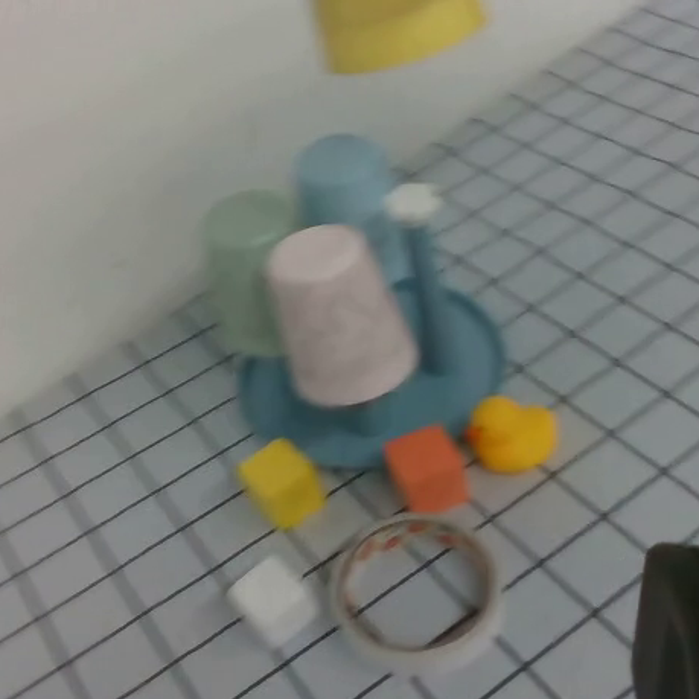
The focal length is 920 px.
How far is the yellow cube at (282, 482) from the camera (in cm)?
53.4
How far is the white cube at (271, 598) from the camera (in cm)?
48.4
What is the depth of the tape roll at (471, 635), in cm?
48.4
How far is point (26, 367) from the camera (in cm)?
64.6
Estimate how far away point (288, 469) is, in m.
0.53
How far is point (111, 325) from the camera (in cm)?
67.5
